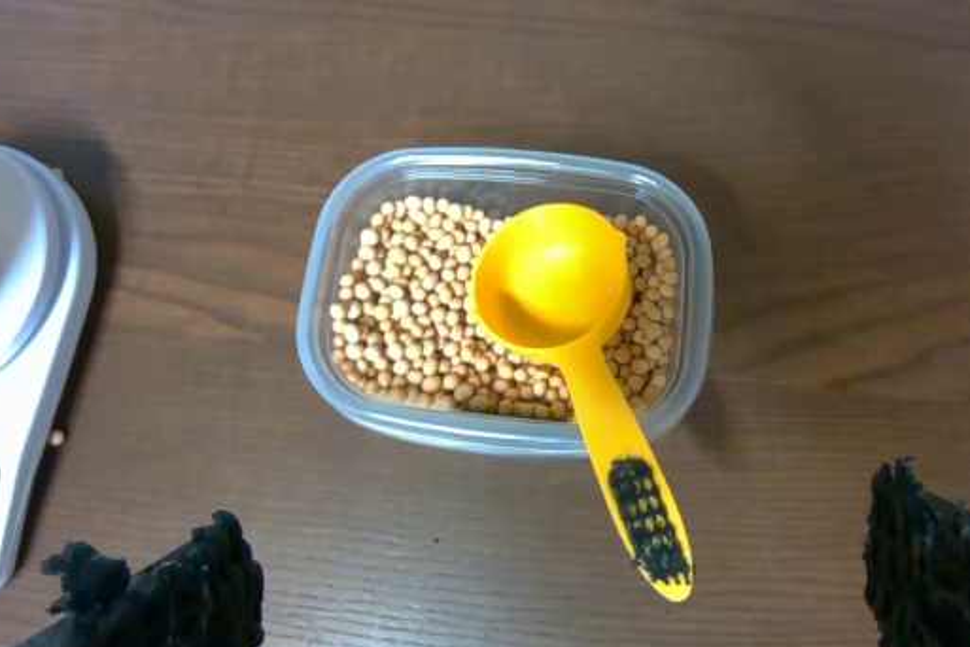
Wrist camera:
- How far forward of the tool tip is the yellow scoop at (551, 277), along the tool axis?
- approx. 7.1 in
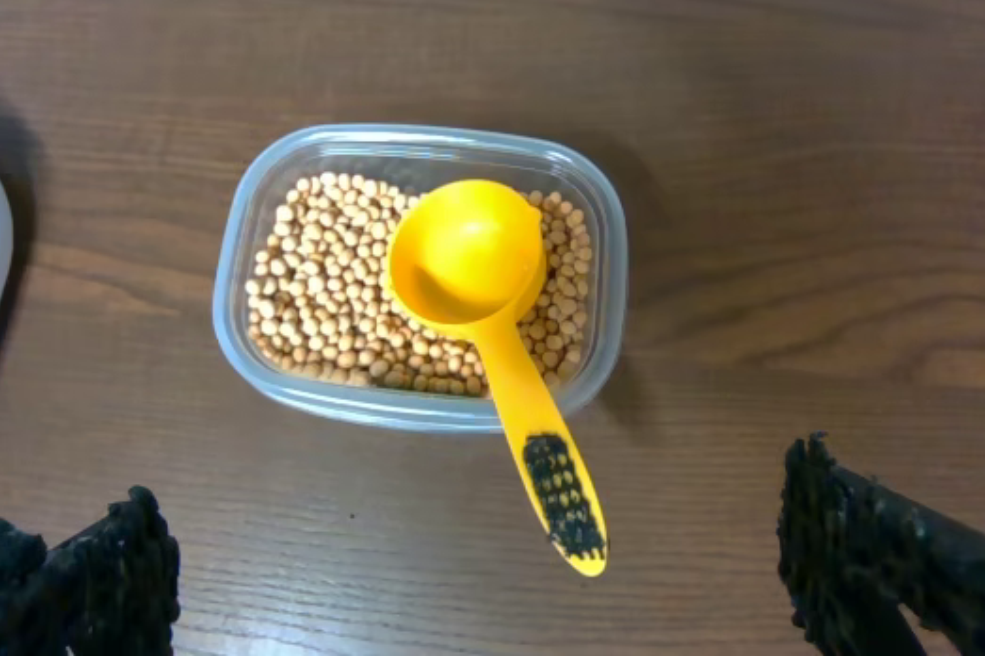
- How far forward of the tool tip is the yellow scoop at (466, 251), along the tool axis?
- approx. 7.1 in
